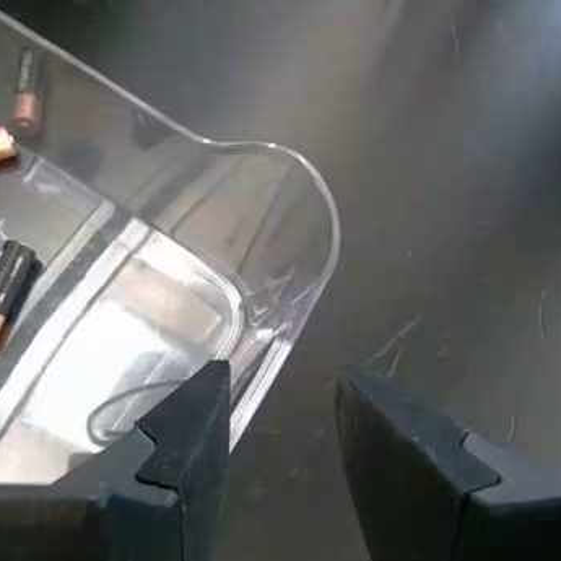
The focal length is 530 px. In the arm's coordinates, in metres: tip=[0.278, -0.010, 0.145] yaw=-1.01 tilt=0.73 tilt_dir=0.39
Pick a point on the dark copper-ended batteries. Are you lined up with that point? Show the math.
Dark copper-ended batteries: at (0, 293)
Spot straight below the gripper: (213, 447)
Gap right in the picture ≈ -0.095 m
Gap up in the picture ≈ 0.062 m
Picture right, in the arm's axes = (cos(yaw), sin(yaw)) = (cos(-1.01), sin(-1.01)) = (0.532, -0.847)
Picture up, in the arm's axes = (-sin(yaw), cos(yaw)) = (0.847, 0.532)
Move = gap right × picture right + gap up × picture up = -0.095 × (0.532, -0.847) + 0.062 × (0.847, 0.532) = (0.002, 0.113) m
New position = tip + move = (0.278, -0.010) + (0.002, 0.113) = (0.280, 0.103) m
Length of the move = √(0.002² + 0.113²) = 0.113 m
Lined up (within 0.02 m)? 0.113 ≥ 0.02, so no
